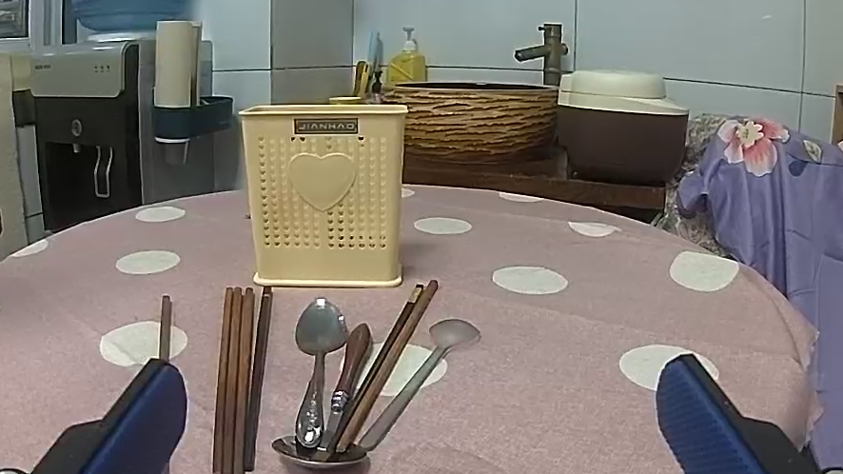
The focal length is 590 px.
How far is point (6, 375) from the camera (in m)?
0.32
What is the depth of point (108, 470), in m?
0.07
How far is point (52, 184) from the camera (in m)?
1.13
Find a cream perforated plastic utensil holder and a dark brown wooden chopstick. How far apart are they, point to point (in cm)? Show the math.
Cream perforated plastic utensil holder: at (323, 169), depth ≈ 49.2 cm
Dark brown wooden chopstick: at (265, 303), depth ≈ 46.7 cm
Difference in the image plane ≈ 12.0 cm
Depth difference = 49.2 - 46.7 = 2.5 cm
Straight-line distance = sqrt(difference in the image plane^2 + depth difference^2) = sqrt(12.0^2 + 2.5^2) = 12.3 cm
